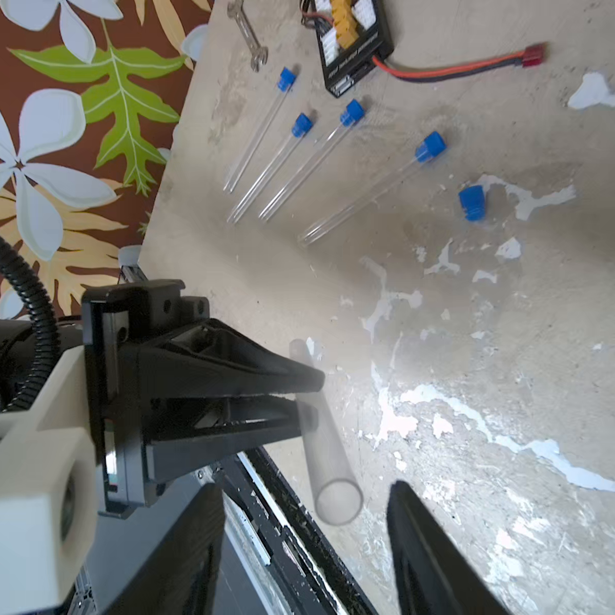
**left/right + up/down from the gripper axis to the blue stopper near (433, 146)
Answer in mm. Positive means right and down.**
(+99, -72)

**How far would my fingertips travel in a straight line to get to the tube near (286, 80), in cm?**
41.7

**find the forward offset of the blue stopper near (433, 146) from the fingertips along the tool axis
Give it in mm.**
229

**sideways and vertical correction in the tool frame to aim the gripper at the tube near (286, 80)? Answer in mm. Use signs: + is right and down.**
(-23, -127)

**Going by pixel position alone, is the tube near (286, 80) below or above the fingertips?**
above

